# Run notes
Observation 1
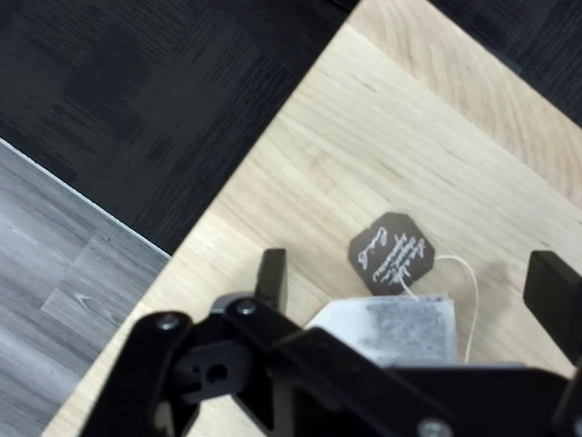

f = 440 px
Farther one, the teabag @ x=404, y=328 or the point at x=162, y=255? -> The point at x=162, y=255 is the farther one.
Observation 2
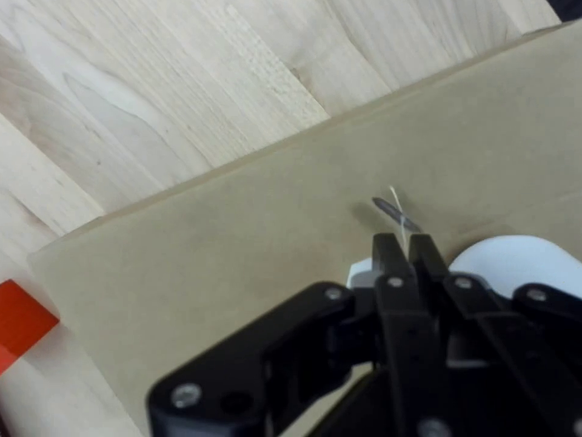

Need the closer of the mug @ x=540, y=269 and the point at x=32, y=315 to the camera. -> Should be the mug @ x=540, y=269.
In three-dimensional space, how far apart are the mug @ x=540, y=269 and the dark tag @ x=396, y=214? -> Roughly 7.5 centimeters.
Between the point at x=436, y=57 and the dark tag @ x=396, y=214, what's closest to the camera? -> Closer: the dark tag @ x=396, y=214
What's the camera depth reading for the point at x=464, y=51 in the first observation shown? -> Approximately 15.9 centimeters.
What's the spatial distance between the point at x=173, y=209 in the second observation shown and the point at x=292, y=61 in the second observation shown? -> Somewhere around 12.9 centimeters.
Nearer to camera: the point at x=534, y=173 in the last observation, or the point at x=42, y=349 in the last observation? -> It looks like the point at x=534, y=173 in the last observation is nearer.
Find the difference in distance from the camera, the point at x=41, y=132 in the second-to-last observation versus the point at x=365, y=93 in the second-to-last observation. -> It's 84.1 centimeters deeper.
